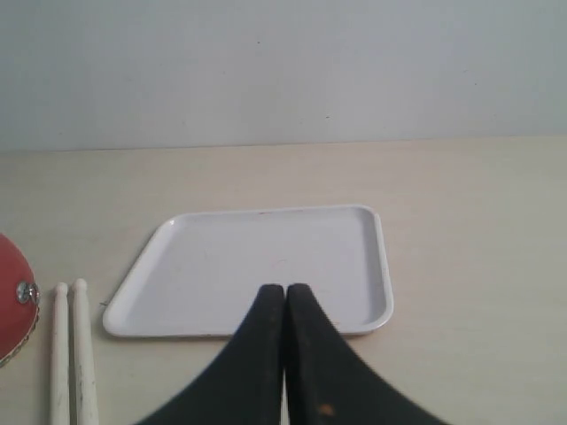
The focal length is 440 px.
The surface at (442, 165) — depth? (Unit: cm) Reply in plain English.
59.0 centimetres or so.
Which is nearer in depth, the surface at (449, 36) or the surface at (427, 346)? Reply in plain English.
the surface at (427, 346)
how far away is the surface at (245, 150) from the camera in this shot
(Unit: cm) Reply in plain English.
The depth is 72.2 centimetres.
